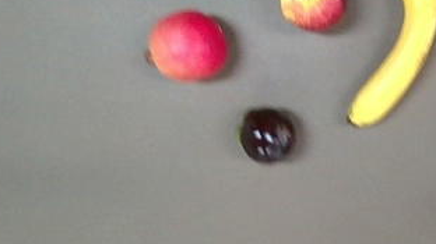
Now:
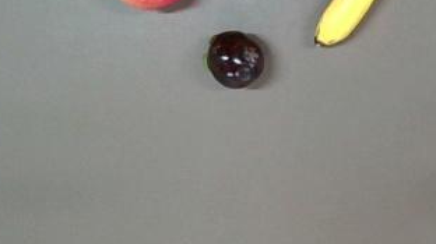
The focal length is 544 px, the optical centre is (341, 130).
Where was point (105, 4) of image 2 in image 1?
[145, 73]
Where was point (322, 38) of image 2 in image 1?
[354, 119]
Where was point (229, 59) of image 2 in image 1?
[261, 135]
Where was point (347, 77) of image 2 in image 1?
[378, 157]
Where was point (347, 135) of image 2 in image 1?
[374, 215]
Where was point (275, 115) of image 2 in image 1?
[304, 189]
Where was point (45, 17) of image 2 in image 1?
[87, 80]
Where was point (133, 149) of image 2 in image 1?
[161, 214]
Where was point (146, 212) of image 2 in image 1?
out of view
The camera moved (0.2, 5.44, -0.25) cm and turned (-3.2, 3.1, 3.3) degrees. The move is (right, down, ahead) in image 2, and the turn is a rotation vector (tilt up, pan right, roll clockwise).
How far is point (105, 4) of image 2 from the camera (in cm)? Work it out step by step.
Match in image 1: (145, 73)
Lens distortion: small
Without the rotation = (145, 73) rotated by (3.2, -3.1, -3.3) degrees = (106, 53)
Shift in y = 53 - 4 = 49 px
Pixels from centre = 53 - 130 = -77 px
Depth = (focal length * move down - pixels from centre * move ahead) / shift = (544 * 5.44 - (-77) * (-0.25)) / 49 = (2959.36 - 19.25) / 49 = 2940.11 / 49 = 60.0 cm
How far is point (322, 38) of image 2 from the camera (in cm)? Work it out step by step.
Match in image 1: (354, 119)
Lens distortion: small
Without the rotation = (354, 119) rotated by (3.2, -3.1, -3.3) degrees = (323, 89)
Shift in y = 89 - 38 = 51 px
Pixels from centre = 89 - 130 = -41 px
Depth = (focal length * move down - pixels from centre * move ahead) / shift = (544 * 5.44 - (-41) * (-0.25)) / 51 = (2959.36 - 10.25) / 51 = 2949.11 / 51 = 57.8 cm
